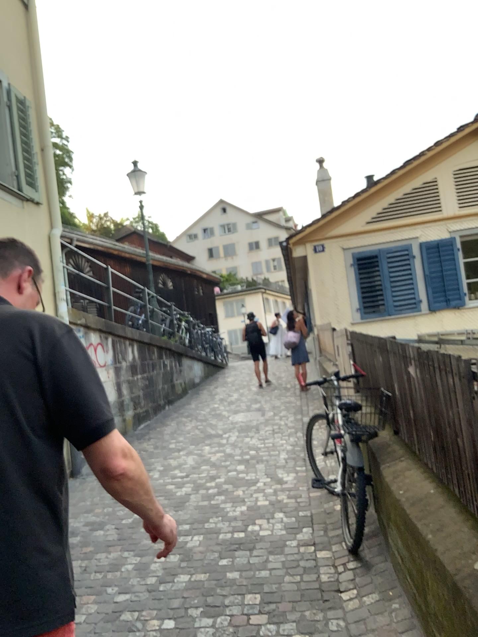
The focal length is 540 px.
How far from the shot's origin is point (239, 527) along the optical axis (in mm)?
3906

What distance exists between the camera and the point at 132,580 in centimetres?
327

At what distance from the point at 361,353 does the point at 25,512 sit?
3.40 m

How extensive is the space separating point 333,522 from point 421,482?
4.52ft

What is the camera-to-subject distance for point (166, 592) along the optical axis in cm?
306

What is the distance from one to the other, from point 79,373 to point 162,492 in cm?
404

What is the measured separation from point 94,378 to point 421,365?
166 centimetres

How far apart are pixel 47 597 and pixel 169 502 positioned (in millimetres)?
3704

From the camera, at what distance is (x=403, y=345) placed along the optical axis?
107 inches

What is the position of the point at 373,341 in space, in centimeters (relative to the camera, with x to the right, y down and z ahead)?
(94, 17, 378)

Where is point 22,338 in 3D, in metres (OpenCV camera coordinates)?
(-0.44, 0.04, 1.08)

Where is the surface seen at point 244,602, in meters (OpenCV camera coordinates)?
(0.02, 1.53, 2.87)

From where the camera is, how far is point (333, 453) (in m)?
4.36

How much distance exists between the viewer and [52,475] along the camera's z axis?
1.09m

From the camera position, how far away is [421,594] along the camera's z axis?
2.29 metres

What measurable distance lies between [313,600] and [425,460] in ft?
3.30

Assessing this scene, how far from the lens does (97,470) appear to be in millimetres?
1153

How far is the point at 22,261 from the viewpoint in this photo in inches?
52.5
